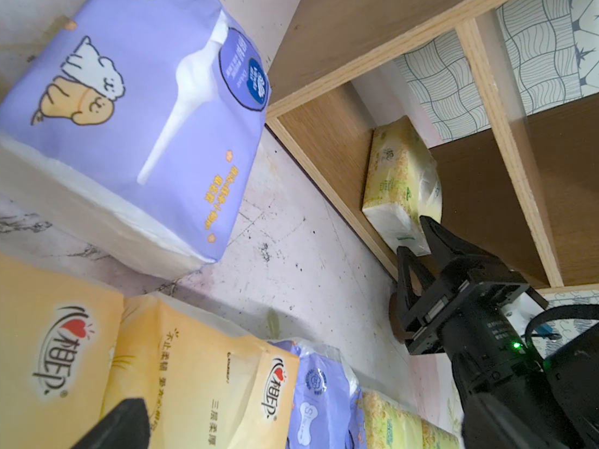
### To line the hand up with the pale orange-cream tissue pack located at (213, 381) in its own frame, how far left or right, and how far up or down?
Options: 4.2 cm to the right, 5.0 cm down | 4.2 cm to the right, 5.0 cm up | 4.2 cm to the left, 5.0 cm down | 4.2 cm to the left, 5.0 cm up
4.2 cm to the left, 5.0 cm down

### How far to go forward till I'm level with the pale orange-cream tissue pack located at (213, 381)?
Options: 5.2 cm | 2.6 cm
5.2 cm

